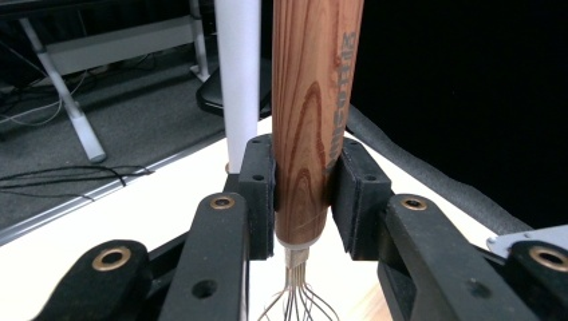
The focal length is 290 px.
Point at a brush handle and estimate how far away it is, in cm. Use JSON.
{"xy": [316, 23], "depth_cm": 7.0}
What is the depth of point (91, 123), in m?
1.539
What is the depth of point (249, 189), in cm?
8.1
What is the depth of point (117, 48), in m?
1.471
